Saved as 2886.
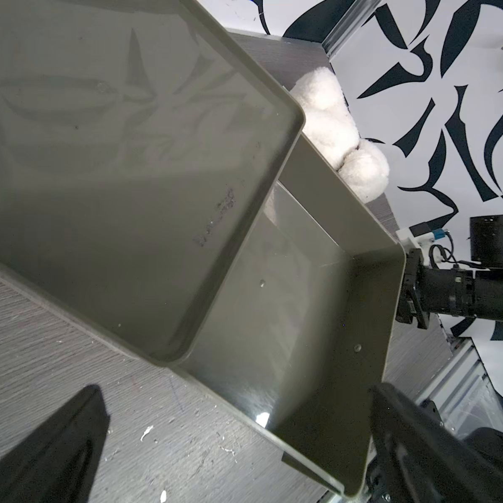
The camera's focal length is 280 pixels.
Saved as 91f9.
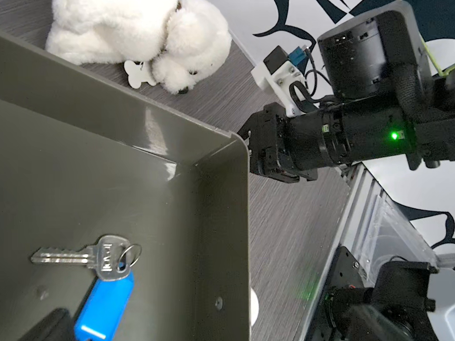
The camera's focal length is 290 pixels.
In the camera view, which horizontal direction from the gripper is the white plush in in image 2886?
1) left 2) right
2)
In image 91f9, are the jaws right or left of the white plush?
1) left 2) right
2)
